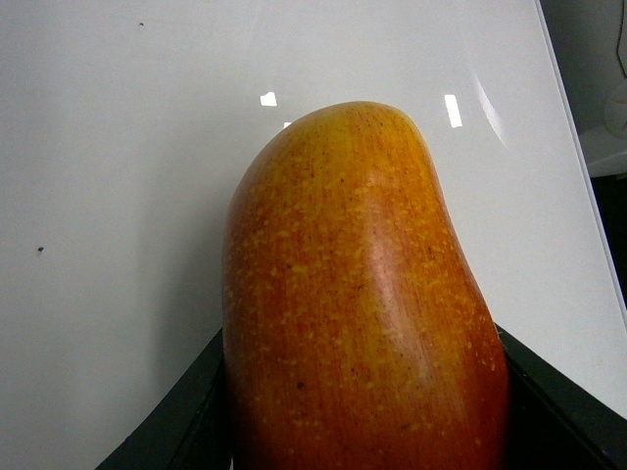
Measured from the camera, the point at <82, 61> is 112 mm away.
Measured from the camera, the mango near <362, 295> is 62 mm away.
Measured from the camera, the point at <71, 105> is 110 mm away.
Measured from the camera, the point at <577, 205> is 177 mm away.
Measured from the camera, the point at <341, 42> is 147 mm away.
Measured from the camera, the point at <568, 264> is 169 mm away.
